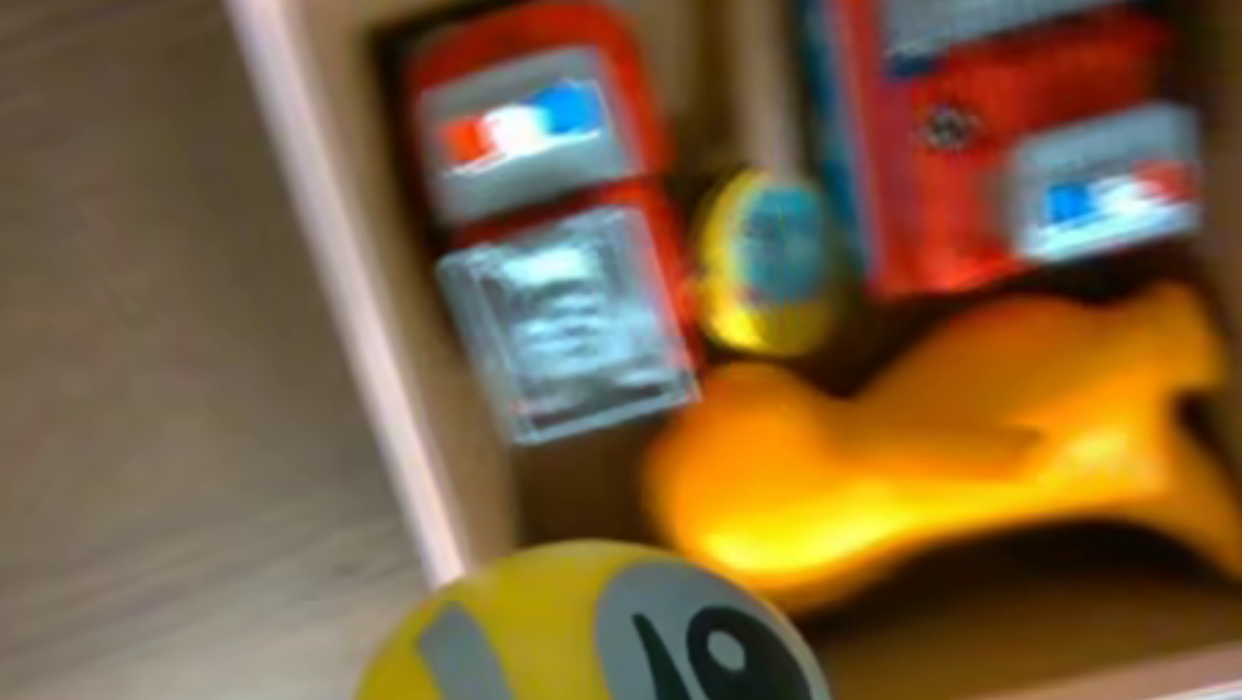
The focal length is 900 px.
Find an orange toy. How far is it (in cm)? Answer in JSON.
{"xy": [1012, 434], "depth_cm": 20.2}
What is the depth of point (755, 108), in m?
0.233
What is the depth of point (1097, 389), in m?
0.207
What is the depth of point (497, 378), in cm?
19.4
